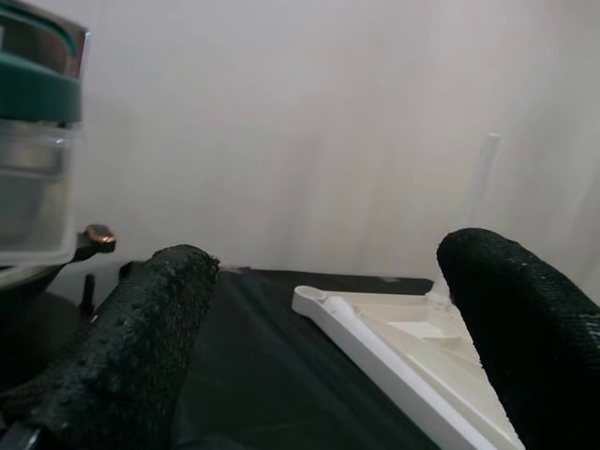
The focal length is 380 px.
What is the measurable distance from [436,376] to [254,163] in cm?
53.7

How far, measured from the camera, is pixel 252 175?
82.1cm

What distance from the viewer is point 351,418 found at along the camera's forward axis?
15.94 inches

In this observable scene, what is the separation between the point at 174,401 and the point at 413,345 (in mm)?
585

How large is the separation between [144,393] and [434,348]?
1.983ft

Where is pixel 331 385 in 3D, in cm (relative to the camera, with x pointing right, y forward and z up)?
(3.7, 46.1, -19.3)

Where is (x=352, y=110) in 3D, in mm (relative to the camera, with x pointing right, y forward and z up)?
(122, 891, 272)

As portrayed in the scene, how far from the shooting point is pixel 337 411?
0.414m

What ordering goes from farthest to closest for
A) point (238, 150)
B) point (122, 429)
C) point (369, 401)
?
point (238, 150) > point (369, 401) > point (122, 429)

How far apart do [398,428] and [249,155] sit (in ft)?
1.916

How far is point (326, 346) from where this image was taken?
1.870ft

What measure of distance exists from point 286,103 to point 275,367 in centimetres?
55.4

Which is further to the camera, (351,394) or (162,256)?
(351,394)

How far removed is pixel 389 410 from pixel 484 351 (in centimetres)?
40.1

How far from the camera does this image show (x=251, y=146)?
2.636ft

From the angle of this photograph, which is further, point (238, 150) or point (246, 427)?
point (238, 150)

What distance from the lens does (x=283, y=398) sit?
415mm

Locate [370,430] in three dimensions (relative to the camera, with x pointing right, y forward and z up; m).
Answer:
(0.072, 0.390, -0.210)

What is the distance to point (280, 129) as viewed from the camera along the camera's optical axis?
2.703ft

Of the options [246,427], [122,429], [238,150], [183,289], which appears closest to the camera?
[122,429]

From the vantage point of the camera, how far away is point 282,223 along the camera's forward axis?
887 millimetres

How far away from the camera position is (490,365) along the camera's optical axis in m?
0.080
